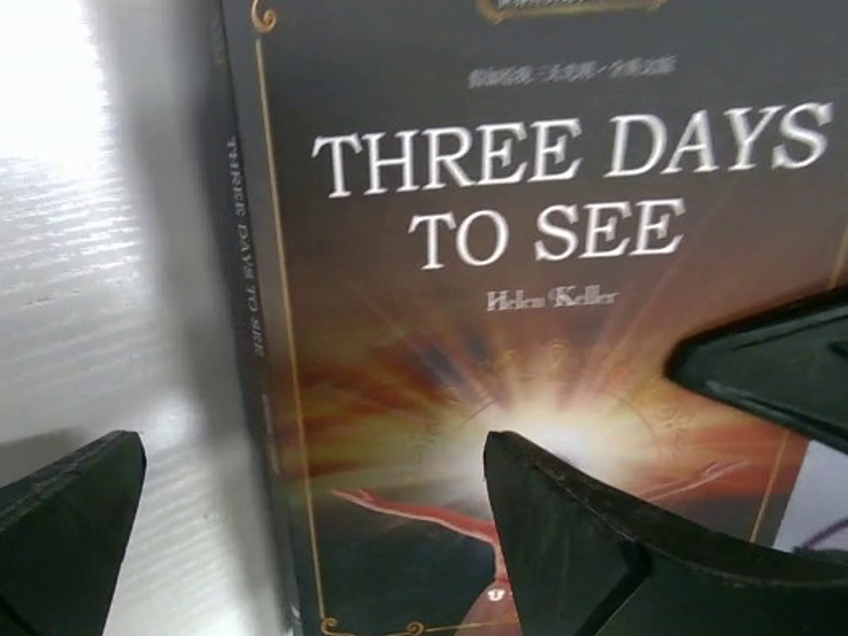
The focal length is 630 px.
Operator: Is the book within 2 inches of the gripper's line of approach? Answer in JSON.
Robot: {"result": false}
Operator: With 0.8 inches more along my pointing direction, would I still be short of the book? Answer in JSON.
Robot: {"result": true}
